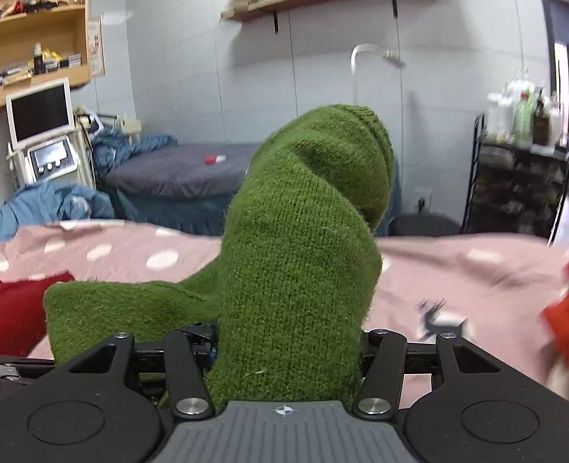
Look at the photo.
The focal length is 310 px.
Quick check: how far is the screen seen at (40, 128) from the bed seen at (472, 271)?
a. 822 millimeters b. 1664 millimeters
b.

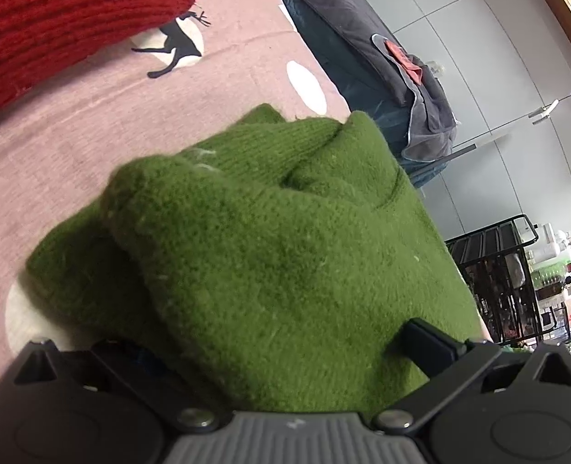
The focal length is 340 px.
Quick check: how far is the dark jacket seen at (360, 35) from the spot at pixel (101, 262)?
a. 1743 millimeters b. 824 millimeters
b.

